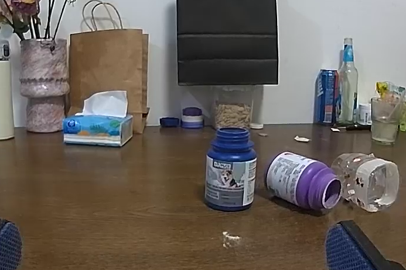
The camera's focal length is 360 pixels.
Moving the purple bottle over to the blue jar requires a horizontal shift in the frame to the left.
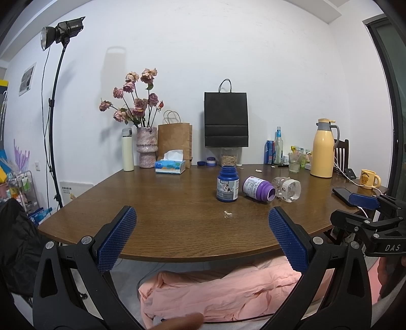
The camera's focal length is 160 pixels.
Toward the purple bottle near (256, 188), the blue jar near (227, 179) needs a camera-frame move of 84mm to the right, 27mm down and 8mm back.
